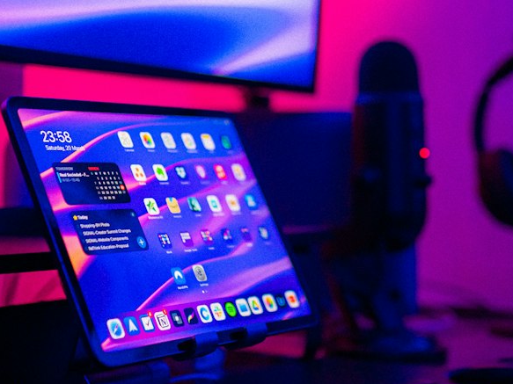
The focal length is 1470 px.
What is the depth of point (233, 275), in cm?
104.7
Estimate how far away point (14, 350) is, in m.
0.95
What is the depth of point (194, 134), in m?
1.09
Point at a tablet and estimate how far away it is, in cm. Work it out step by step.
Location: (156, 227)
Endpoints: (10, 97), (267, 335)
Apparent size = sqrt((267 - 10)^2 + (335 - 97)^2) = 350 px
Real size ≈ 23.9 cm
Depth = focal length * real size / apparent size = 1470 * 23.9 / 350 = 100.4 cm
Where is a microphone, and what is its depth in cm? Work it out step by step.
Location: (389, 150)
Endpoints: (386, 250), (389, 42)
Apparent size = sqrt((389 - 386)^2 + (250 - 42)^2) = 208 px
Real size ≈ 18.1 cm
Depth = focal length * real size / apparent size = 1470 * 18.1 / 208 = 127.9 cm
